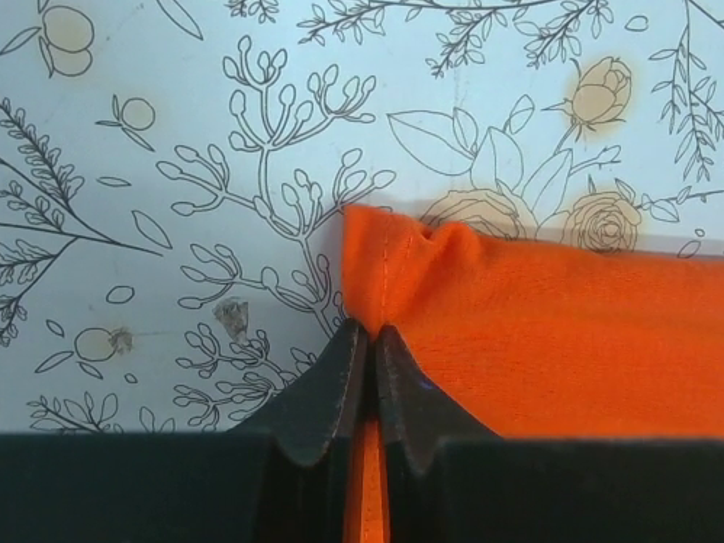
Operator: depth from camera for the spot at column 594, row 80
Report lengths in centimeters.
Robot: 14.8 centimeters
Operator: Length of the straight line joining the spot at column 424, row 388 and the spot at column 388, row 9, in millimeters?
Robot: 87 millimeters
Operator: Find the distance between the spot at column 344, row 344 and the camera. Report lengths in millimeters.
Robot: 123 millimeters
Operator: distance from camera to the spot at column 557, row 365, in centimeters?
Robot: 16.4 centimeters
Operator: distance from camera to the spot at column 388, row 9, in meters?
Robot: 0.130 meters
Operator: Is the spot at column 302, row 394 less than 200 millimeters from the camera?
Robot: yep
